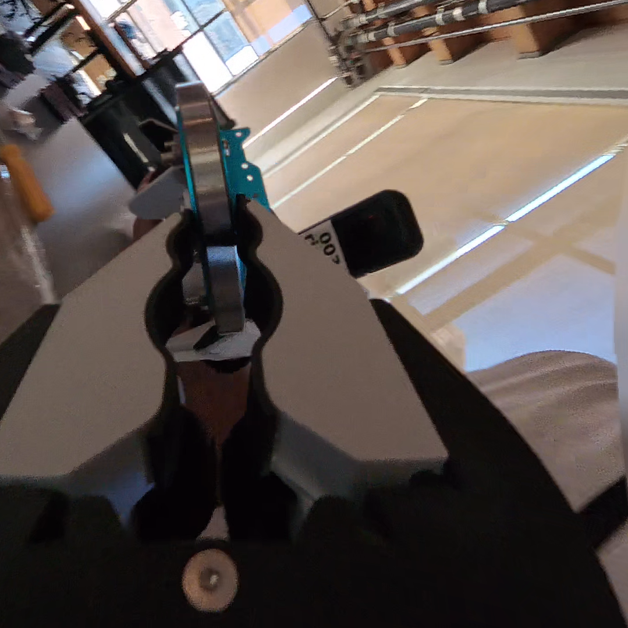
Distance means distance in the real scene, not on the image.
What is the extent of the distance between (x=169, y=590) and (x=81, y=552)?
0.011 m

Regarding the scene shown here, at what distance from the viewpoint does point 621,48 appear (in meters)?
3.107

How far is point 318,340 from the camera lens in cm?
8.9

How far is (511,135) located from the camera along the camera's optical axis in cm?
329.7

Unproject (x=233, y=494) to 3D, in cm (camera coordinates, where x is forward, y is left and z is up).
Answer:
(25.3, 4.6, -9.2)

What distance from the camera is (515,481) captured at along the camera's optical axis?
74 mm

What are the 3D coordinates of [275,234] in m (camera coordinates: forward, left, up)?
(0.116, 0.011, 0.021)

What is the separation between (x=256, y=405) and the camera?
8.0 cm

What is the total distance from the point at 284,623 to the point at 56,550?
25 millimetres

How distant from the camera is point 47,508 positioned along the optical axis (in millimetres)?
58

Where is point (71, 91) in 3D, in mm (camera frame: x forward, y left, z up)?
(480, 288, 263)

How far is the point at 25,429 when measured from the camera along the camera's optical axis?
0.065 meters

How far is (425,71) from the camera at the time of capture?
4.882 metres

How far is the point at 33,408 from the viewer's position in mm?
67
